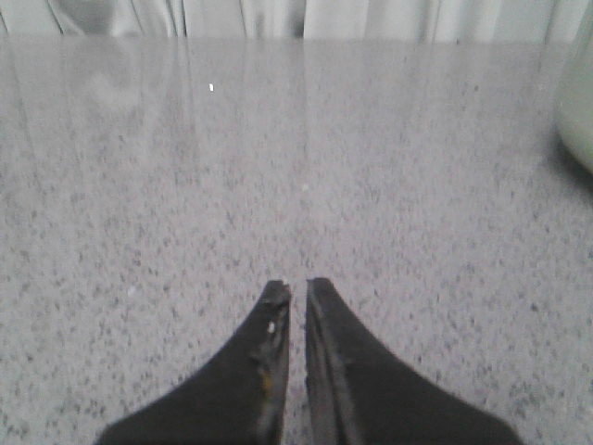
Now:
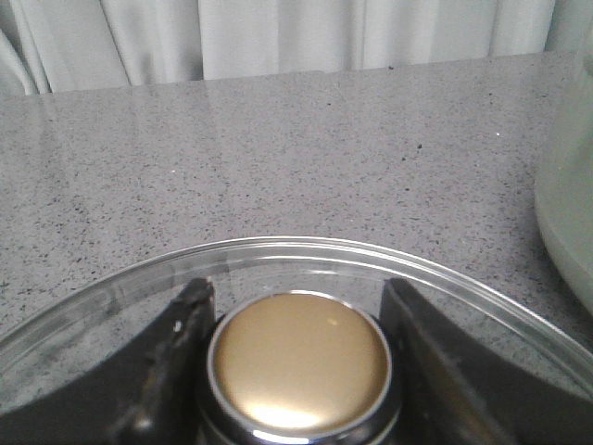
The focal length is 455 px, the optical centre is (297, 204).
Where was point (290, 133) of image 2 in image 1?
[373, 73]
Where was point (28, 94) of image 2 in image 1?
[168, 36]
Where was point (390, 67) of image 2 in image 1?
[457, 42]
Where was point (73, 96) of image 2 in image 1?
[203, 37]
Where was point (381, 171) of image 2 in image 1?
[443, 99]
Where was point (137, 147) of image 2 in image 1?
[259, 70]
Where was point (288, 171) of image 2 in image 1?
[373, 93]
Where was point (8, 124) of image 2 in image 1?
[161, 48]
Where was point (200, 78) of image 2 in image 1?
[299, 35]
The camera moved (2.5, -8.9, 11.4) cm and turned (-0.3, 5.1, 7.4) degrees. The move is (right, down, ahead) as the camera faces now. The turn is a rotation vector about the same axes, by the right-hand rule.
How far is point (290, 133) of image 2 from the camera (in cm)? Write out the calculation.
In image 1: (373, 73)
Lens distortion: small
Corrected for the turn = (373, 73) rotated by (0.3, -5.1, -7.4) degrees = (315, 66)
Parallax in y = 66 - 133 = -67 px
Pixels from centre = 66 - 204 = -138 px
Depth = (focal length * move down - pixels from centre * move ahead) / parallax = (455 * (-8.9) - (-138) * 11.4) / (-67) = (-4049.5 - (-1573.2)) / (-67) = -2476.3 / (-67) = 37.0 cm
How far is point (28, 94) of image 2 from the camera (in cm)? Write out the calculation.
In image 1: (168, 36)
Lens distortion: small
Corrected for the turn = (168, 36) rotated by (0.3, -5.1, -7.4) degrees = (101, 49)
Parallax in x = 101 - 28 = 73 px
Pixels from centre = 101 - 297 = -196 px
Depth = (focal length * move right - pixels from centre * move ahead) / parallax = (455 * 2.5 - (-196) * 11.4) / 73 = (1137.5 - (-2234.4)) / 73 = 3371.9 / 73 = 46.2 cm
